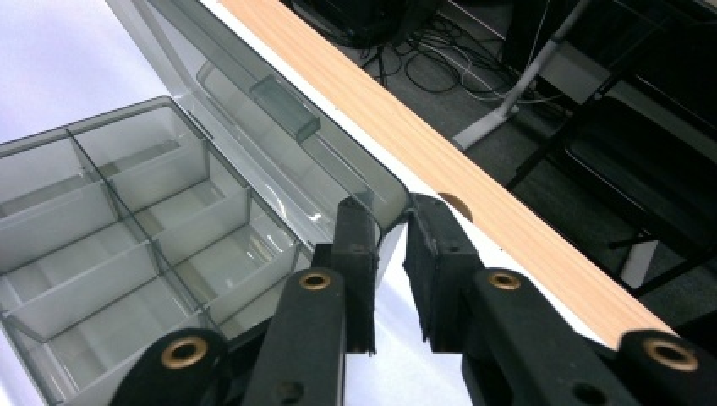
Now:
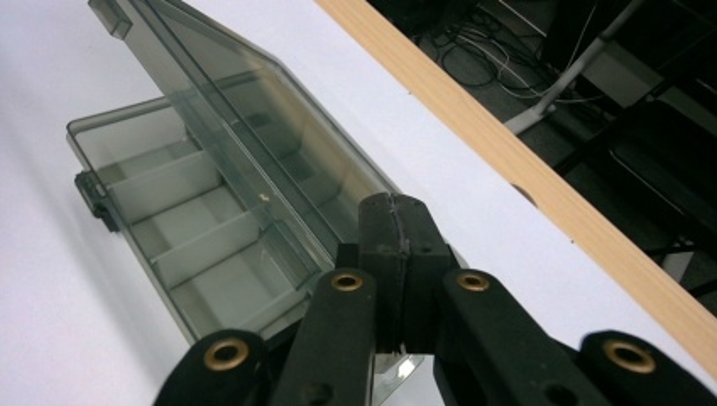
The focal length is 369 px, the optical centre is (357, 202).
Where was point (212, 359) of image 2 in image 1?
on the gripper
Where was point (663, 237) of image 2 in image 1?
[628, 228]
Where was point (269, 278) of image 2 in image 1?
[169, 316]
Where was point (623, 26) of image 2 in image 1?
[572, 27]
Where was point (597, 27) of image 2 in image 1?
[550, 29]
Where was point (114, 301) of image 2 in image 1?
out of view
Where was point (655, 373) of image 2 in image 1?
on the gripper
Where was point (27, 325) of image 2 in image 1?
out of view
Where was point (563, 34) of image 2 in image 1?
[520, 37]
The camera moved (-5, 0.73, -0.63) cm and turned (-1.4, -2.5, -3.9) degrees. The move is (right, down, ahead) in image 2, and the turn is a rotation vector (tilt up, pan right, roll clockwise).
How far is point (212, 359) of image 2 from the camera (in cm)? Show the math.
In image 1: it moves with the camera, so can't triangulate
Depth ≈ 5.5 cm
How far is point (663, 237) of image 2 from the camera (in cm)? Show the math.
In image 1: (628, 228)
Lens distortion: small
Without the rotation = (628, 228) rotated by (1.4, 2.5, 3.9) degrees = (651, 239)
Parallax in x = 651 − 663 = -12 px
Pixels from centre = 651 − 357 = 294 px
Depth = (focal length × move right − pixels from centre × move ahead) / parallax = (369 × (-5) − 294 × (-0.63)) / (-12) = (-1845 − (-185.22)) / (-12) = -1659.78 / (-12) = 138.3 cm
